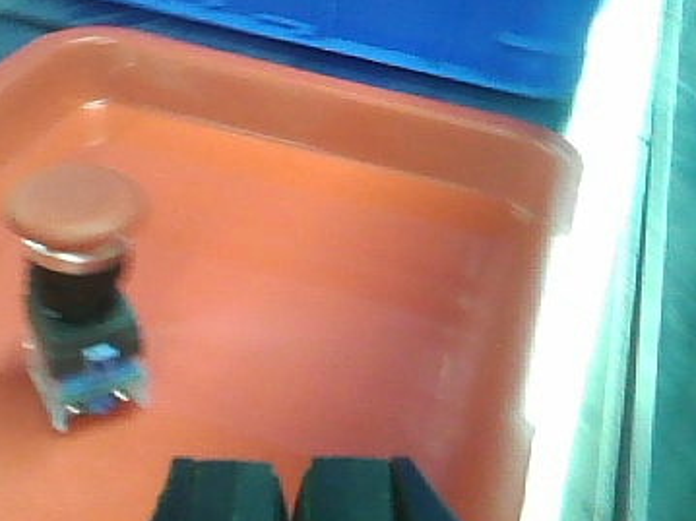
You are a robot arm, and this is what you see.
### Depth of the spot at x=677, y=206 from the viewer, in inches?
16.0 in

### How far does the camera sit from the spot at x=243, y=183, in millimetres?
417 mm

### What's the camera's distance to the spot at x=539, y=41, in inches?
19.3 in

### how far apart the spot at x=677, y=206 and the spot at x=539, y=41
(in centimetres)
12.8 cm

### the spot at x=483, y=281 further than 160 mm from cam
yes

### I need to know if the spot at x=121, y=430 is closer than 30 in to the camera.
yes

